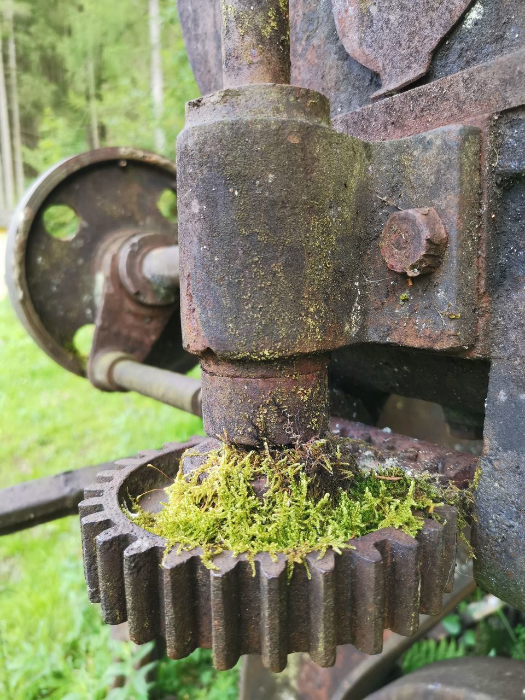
[INFO] true width of the rusty bolt (millimeters): 34
[INFO] bigger one among the cylindrical metal sleeve @ <267, 224> and the moss clump: moss clump
[INFO] the corroded iron casting @ <258, 594> len (millimeters): 173
[INFO] width across the cylindrical metal sleeve @ <267, 224> (millimeters): 89
